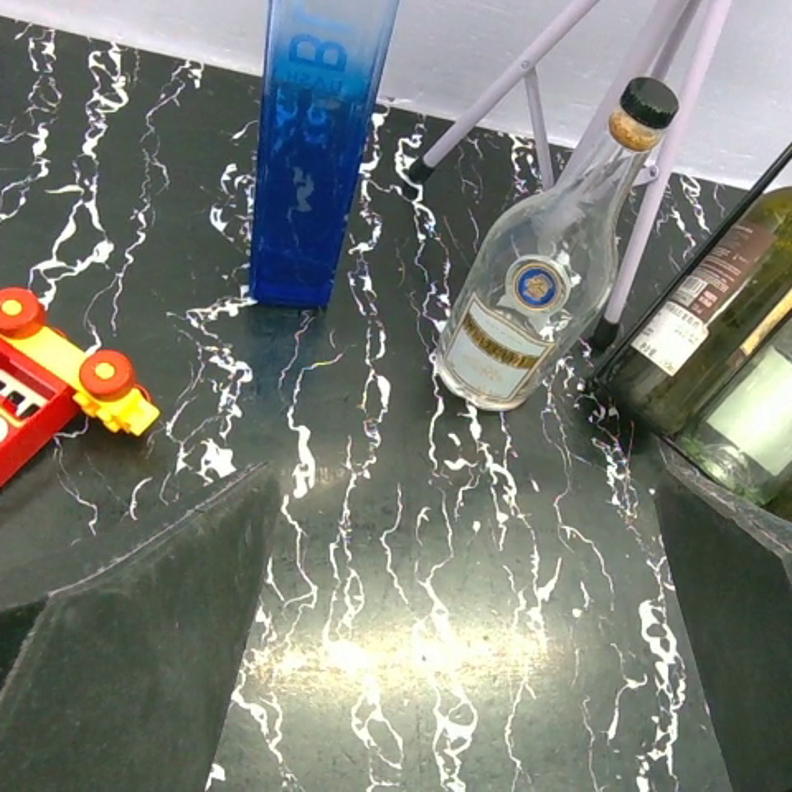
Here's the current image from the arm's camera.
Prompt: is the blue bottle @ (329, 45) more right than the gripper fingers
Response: no

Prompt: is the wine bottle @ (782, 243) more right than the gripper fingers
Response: yes

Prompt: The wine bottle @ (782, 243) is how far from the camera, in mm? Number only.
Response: 464

